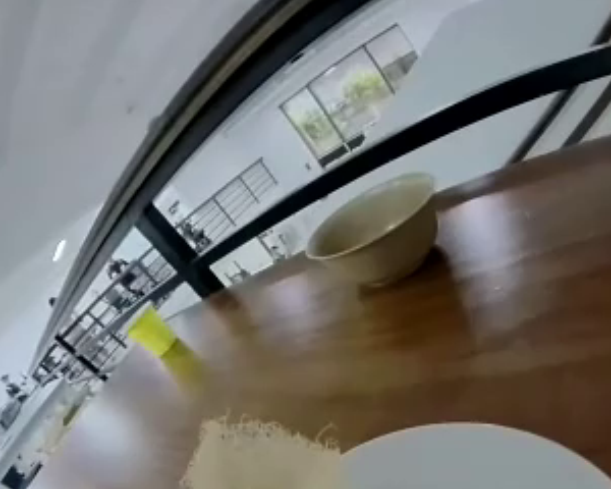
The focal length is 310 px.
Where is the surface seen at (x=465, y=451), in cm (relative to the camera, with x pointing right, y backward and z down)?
(7.3, -10.7, 8.1)

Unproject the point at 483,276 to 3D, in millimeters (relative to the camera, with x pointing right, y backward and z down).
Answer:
(116, -196, 14)

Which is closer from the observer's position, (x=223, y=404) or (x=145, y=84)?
(x=223, y=404)

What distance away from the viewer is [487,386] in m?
0.13

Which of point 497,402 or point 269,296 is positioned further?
point 269,296

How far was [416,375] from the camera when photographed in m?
0.16

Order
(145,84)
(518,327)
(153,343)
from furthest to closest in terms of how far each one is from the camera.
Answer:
(145,84) → (153,343) → (518,327)

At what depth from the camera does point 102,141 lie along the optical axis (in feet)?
13.82

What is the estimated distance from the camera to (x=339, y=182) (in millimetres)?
481

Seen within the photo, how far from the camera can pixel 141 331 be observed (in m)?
0.45

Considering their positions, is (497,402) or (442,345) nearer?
(497,402)

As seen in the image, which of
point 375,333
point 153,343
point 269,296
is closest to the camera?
point 375,333

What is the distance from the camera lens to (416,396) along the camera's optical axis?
0.15m

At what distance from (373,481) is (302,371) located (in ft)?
0.36

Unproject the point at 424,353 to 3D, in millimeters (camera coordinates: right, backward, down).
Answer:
(71, -170, 59)

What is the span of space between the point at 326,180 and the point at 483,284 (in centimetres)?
32.7

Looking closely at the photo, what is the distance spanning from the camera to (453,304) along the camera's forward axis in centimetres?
19.1

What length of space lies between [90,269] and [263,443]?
956 millimetres

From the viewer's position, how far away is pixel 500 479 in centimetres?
8.9

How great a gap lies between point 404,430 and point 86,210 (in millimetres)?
5423

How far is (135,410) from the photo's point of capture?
0.34 m

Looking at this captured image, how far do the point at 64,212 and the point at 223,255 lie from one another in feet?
15.74

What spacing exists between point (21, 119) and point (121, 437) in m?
4.73
